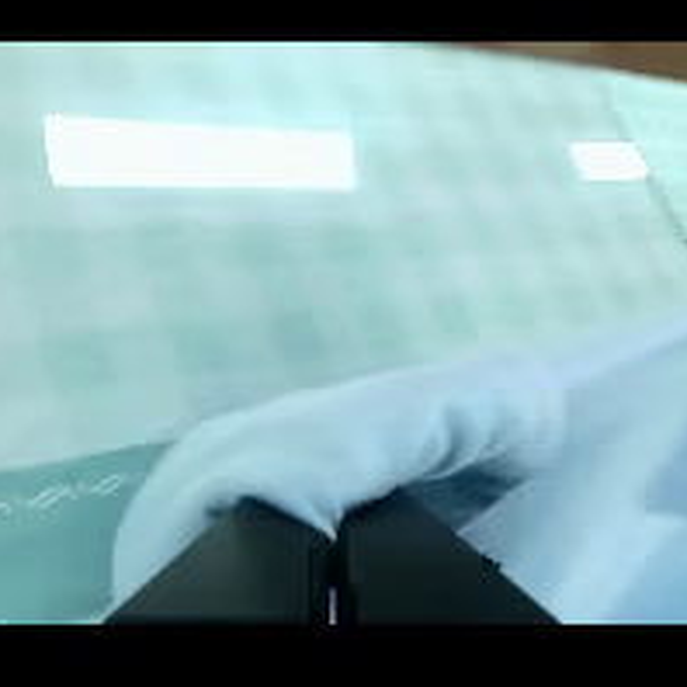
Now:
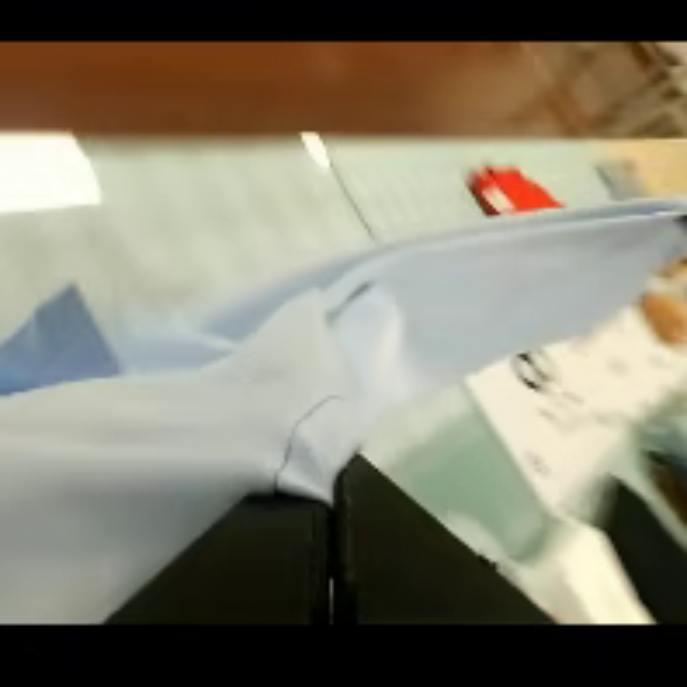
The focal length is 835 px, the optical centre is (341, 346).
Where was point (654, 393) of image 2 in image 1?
out of view
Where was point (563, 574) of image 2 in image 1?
out of view
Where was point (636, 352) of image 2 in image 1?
out of view
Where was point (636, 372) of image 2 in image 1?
out of view
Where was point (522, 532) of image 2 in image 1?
out of view
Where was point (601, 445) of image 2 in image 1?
out of view
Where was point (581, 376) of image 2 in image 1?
out of view
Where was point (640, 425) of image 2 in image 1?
out of view
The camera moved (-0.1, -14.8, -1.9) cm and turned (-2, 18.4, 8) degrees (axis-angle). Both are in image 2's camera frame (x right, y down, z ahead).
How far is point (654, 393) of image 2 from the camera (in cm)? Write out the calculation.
Match in image 1: out of view, so can't triangulate
Depth by eye ≈ 134.2 cm
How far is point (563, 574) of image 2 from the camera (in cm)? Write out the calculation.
Match in image 1: out of view, so can't triangulate
Depth by eye ≈ 89.2 cm
